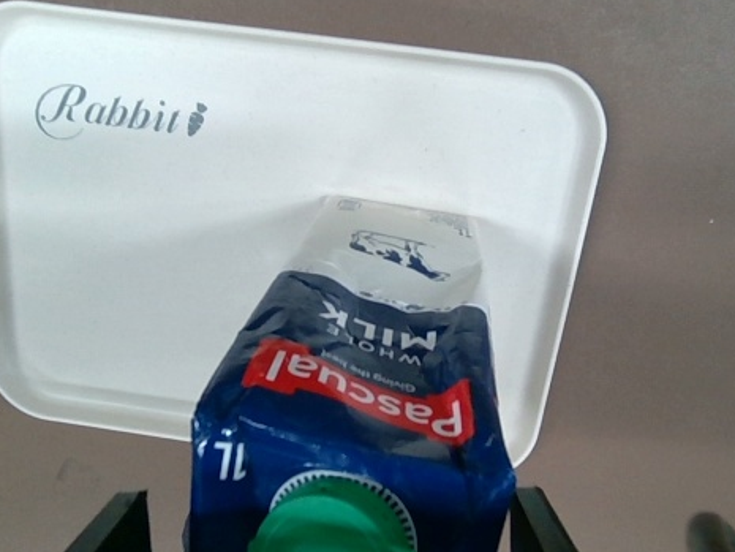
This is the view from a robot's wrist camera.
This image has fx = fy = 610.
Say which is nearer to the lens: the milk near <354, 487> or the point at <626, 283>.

The milk near <354, 487>.

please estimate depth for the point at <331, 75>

28.5 centimeters.

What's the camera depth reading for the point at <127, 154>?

30.4 centimeters.

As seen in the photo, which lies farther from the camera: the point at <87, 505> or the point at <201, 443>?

The point at <87, 505>.

